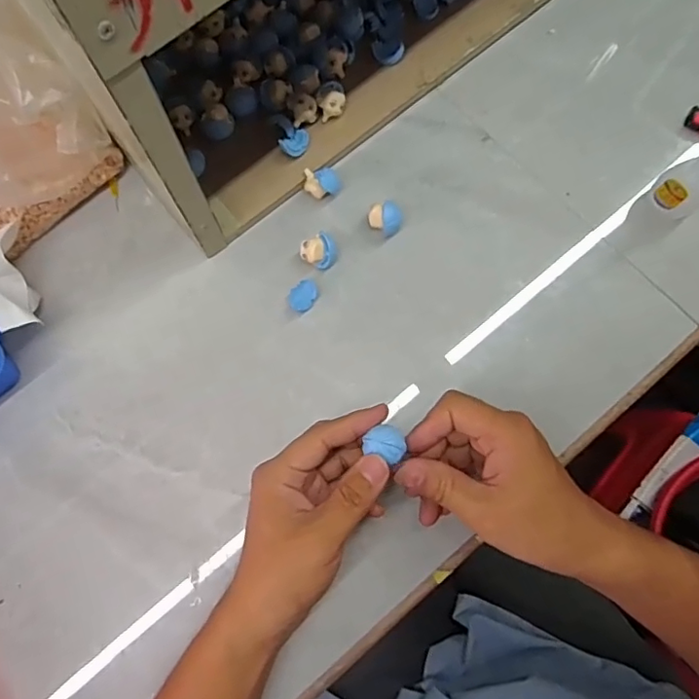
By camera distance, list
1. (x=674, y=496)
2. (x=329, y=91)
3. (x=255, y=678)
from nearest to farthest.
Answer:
1. (x=255, y=678)
2. (x=329, y=91)
3. (x=674, y=496)

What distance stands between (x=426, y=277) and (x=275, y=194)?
0.14 metres

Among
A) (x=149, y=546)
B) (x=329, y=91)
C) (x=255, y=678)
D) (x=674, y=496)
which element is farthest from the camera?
(x=674, y=496)

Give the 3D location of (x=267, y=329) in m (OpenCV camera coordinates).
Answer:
(-0.067, -0.017, 0.431)

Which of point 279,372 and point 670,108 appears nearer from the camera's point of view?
point 279,372

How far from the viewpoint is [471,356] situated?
0.43m

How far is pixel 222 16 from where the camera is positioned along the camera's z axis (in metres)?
0.46

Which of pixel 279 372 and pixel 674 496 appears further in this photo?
pixel 674 496

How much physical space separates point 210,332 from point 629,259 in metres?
0.33

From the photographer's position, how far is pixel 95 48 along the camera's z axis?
0.750ft

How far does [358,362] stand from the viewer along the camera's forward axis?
42.9 cm

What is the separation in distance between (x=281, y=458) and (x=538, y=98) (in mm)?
376

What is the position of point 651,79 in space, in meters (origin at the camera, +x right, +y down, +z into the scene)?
(0.264, -0.239, 0.494)

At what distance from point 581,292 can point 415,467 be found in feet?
0.66

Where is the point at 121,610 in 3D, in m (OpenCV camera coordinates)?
(-0.165, 0.187, 0.393)

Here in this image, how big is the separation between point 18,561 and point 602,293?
1.587ft

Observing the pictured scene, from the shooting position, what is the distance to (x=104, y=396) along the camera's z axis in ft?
1.38

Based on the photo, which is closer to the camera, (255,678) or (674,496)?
(255,678)

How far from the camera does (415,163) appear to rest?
469 millimetres

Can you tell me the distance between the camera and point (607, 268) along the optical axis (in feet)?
1.45

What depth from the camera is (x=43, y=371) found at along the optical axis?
1.402ft

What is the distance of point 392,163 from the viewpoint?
0.47 meters

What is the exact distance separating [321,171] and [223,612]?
0.33m
